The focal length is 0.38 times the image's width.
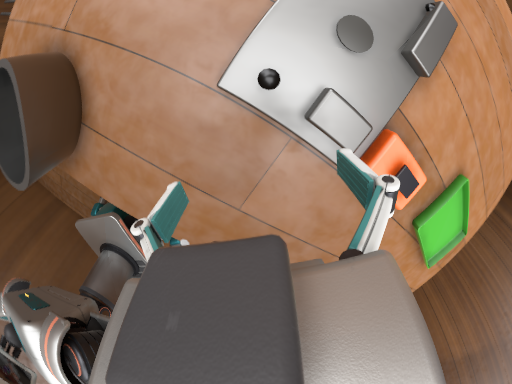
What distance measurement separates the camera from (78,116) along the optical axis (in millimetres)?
203

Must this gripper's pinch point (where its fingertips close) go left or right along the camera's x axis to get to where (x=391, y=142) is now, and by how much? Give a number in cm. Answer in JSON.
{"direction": "right", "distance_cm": 18.1}

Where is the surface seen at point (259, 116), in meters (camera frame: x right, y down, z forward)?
(0.004, -0.095, 0.233)

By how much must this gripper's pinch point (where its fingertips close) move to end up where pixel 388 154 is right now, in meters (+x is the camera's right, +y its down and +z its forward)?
(0.180, -0.037, 0.048)

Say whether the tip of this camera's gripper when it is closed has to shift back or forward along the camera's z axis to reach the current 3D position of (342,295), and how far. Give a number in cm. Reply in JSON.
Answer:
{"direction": "back", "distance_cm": 13.2}

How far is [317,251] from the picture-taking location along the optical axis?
364 mm

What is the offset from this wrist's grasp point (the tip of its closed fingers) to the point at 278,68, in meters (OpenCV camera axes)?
(0.024, -0.130, 0.022)

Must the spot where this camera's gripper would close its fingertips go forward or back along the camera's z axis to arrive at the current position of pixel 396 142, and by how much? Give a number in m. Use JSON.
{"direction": "forward", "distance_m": 0.038}

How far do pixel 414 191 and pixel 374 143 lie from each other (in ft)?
0.391

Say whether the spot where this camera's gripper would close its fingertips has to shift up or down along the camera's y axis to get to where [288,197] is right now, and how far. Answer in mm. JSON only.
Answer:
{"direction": "down", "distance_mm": 23}

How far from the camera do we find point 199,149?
0.256 m

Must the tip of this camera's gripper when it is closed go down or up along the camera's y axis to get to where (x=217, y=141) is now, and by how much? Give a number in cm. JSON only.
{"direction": "up", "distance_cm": 5.3}

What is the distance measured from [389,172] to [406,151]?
0.137 ft

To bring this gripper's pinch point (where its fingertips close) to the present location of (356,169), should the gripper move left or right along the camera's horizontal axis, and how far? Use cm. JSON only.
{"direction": "right", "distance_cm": 6.9}

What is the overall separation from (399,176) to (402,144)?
0.046 m

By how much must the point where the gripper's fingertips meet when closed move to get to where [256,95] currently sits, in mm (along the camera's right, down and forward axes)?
(-1, -101, 40)

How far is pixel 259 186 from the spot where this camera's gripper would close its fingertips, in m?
0.114

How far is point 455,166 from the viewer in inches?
10.14

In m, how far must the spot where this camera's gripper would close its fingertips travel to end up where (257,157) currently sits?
0.096

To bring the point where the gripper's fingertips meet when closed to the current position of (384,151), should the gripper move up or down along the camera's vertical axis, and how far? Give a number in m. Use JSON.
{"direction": "up", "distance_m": 0.041}
